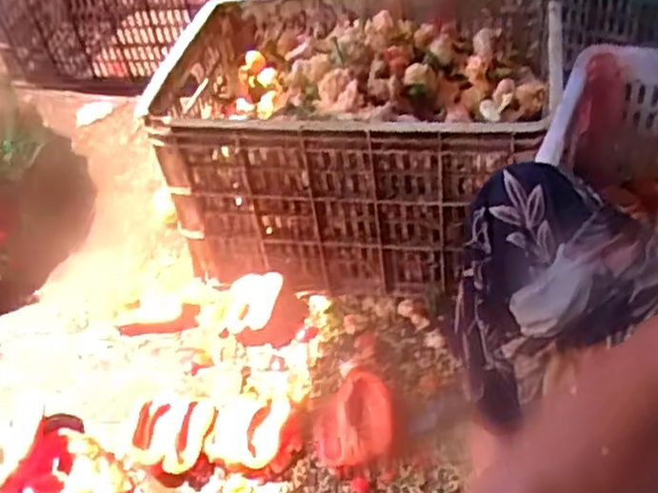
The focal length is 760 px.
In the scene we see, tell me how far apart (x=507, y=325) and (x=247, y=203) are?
493 mm

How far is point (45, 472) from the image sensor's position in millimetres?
880

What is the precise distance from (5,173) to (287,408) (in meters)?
0.612

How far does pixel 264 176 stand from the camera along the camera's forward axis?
976mm

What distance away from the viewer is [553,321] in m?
0.549

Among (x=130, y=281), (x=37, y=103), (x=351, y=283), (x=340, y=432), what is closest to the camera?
(x=340, y=432)

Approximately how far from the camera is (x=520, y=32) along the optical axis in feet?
3.616

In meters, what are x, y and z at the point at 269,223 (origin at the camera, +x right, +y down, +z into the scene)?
(-0.081, -0.031, 1.026)

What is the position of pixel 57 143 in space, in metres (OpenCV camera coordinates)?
(-0.480, -0.183, 1.355)

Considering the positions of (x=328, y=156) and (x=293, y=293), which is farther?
(x=293, y=293)

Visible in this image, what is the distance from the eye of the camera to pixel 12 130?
4.331 feet

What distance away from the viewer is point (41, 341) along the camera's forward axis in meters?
1.093

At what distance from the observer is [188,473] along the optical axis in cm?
87.6

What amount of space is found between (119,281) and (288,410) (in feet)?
1.301

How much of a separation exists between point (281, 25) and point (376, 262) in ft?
1.541

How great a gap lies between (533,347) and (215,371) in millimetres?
542

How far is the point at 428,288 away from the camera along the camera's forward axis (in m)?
1.042

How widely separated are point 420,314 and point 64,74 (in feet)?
3.440

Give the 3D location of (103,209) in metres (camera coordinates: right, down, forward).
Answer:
(-0.377, -0.061, 1.278)

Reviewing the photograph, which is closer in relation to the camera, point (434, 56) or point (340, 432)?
point (340, 432)

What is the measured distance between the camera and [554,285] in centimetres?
55.9

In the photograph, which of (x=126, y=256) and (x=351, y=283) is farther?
(x=126, y=256)

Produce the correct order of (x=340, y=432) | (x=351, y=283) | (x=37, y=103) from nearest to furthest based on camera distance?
(x=340, y=432) < (x=351, y=283) < (x=37, y=103)
